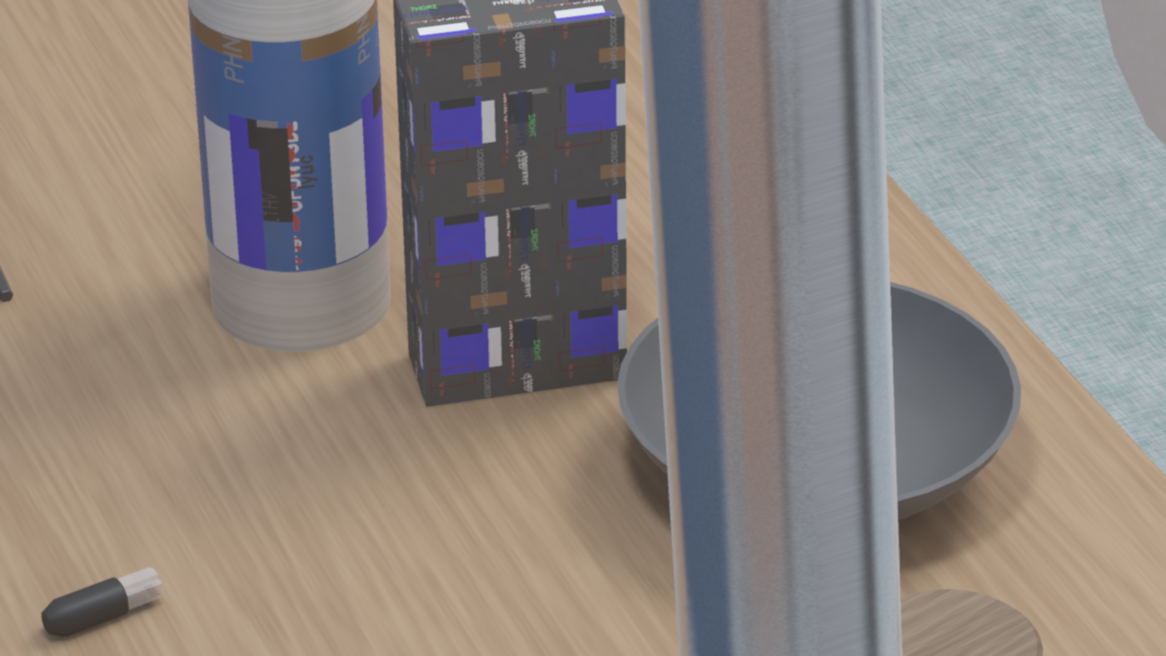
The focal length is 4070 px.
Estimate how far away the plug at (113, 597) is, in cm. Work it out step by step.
Real span ≈ 4.8 cm
Edges: (43, 624), (159, 580)
Span in the image = √((159 − 43)² + (624 − 580)²) = 124 px
Distance from the camera = focal length × real span / span in the image = 4070 × 4.8 / 124 = 157.5 cm
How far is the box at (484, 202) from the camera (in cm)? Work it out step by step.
Real span ≈ 8.9 cm
Edges: (403, 203), (626, 202)
Span in the image = √((626 − 403)² + (203 − 202)²) = 223 px
Distance from the camera = focal length × real span / span in the image = 4070 × 8.9 / 223 = 162.4 cm
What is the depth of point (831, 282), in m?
1.06
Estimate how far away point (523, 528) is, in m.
1.59
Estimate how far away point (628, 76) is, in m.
1.87
